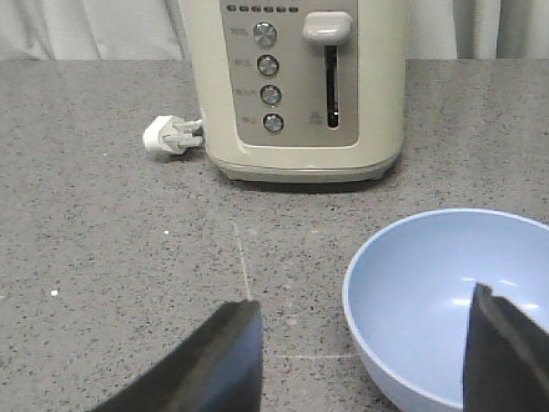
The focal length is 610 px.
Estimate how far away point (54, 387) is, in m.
0.317
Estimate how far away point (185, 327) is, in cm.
35.0
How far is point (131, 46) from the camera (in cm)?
65.4
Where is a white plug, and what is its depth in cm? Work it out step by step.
Position in the image: (169, 135)
Edge pixels: (170, 116), (174, 154)
Span in the image = sqrt((174 - 170)**2 + (154 - 116)**2) = 38 px
Real span ~ 3.0 cm
Depth = focal length * real span / span in the image = 610 * 3.0 / 38 = 48.2 cm
